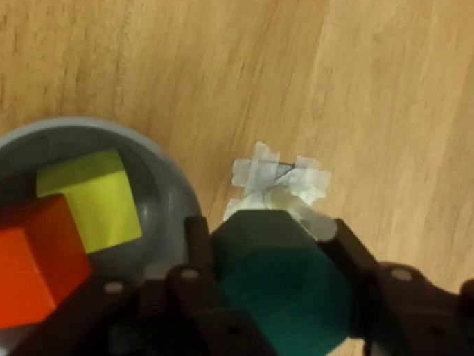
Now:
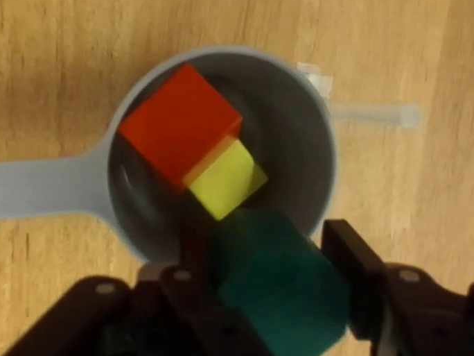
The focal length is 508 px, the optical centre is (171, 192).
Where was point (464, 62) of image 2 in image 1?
[466, 166]
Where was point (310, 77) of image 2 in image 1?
[307, 171]
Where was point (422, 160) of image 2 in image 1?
[414, 258]
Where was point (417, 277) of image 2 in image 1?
on the gripper
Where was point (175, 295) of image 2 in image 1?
on the gripper
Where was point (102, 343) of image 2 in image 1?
on the gripper
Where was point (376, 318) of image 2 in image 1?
on the gripper
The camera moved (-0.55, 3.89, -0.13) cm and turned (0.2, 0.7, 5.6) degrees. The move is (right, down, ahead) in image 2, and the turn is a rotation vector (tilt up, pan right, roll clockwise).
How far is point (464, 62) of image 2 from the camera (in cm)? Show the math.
In image 1: (466, 166)
Lens distortion: small
Without the rotation = (466, 166) rotated by (-0.2, -0.7, -5.6) degrees = (454, 140)
Parallax in y = 140 − 62 = 78 px
Pixels from centre = 140 − 192 = -52 px
Depth = (focal length × move down − pixels from centre × move ahead) ÷ parallax = (508 × 3.89 − (-52) × (-0.13)) ÷ 78 = (1976.12 − 6.76) ÷ 78 = 1969.36 ÷ 78 = 25.2 cm
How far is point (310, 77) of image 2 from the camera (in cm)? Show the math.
In image 1: (307, 171)
Lens distortion: small
Without the rotation = (307, 171) rotated by (-0.2, -0.7, -5.6) degrees = (298, 160)
Parallax in y = 160 − 77 = 83 px
Pixels from centre = 160 − 192 = -32 px
Depth = (focal length × move down − pixels from centre × move ahead) ÷ parallax = (508 × 3.89 − (-32) × (-0.13)) ÷ 83 = (1976.12 − 4.16) ÷ 83 = 1971.96 ÷ 83 = 23.8 cm
